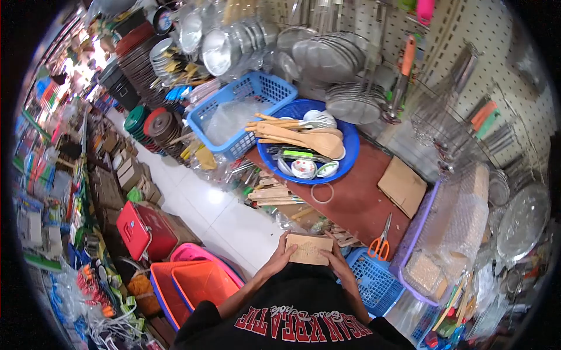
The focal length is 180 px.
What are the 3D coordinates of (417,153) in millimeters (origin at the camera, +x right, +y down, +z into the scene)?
(553, -96, 616)

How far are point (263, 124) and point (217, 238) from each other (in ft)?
4.135

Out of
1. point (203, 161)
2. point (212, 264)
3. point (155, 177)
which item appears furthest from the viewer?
point (155, 177)

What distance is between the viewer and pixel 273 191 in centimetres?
100.7

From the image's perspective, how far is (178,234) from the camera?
3.653 feet

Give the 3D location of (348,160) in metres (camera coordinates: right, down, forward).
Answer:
(0.207, -0.055, 0.592)

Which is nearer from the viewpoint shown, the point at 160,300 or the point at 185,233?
the point at 160,300

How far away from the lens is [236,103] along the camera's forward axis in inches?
29.82

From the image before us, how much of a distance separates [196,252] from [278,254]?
96.2 centimetres

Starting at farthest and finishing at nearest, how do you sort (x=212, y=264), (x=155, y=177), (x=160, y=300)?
(x=155, y=177), (x=212, y=264), (x=160, y=300)

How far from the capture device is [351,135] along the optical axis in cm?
60.4

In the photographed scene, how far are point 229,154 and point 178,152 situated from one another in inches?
35.78

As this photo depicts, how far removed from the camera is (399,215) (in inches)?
23.74

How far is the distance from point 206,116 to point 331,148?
0.573m

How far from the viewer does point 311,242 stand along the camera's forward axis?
483 millimetres

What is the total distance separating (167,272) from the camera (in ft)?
2.521

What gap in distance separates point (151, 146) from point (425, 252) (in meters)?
2.142

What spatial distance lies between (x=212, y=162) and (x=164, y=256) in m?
0.785

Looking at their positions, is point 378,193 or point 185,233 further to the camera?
point 185,233

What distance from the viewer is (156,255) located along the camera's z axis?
87.7cm

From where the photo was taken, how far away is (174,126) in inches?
42.34

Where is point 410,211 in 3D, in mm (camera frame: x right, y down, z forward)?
(479, 135, 571)
